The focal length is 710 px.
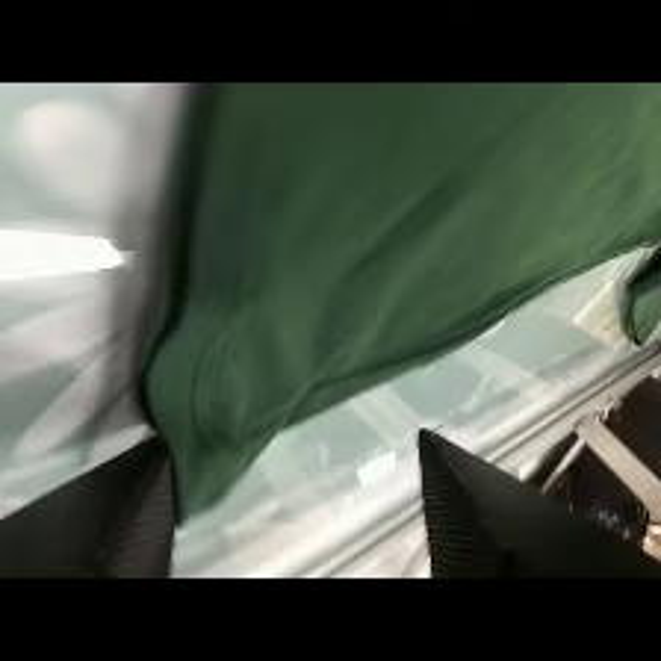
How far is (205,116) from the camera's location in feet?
0.401

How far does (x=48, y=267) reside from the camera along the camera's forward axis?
12.1 centimetres

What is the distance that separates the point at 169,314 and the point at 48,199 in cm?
4.1

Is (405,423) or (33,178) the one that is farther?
(405,423)

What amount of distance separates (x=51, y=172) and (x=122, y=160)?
11 millimetres

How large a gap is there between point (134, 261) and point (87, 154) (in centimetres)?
2.5

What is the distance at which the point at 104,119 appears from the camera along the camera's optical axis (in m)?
0.109

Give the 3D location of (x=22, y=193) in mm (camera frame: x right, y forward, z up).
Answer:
(-44, 109, 23)

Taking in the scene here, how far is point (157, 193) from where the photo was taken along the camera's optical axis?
12.6 centimetres

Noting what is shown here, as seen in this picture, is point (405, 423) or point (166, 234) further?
point (405, 423)

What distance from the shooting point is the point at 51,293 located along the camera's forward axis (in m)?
0.125

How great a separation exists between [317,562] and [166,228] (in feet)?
0.729

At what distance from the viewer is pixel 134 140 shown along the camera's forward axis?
116 millimetres

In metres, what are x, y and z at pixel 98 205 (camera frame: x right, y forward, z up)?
(-0.035, 0.119, 0.023)

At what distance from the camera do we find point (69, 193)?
0.115 metres

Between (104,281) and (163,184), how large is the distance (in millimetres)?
21

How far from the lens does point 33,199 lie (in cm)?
11.1

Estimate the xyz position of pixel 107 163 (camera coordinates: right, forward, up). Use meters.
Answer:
(-0.032, 0.113, 0.029)

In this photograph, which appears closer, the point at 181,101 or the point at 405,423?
the point at 181,101

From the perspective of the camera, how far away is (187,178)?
0.422 feet

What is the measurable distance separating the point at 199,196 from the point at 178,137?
0.046ft
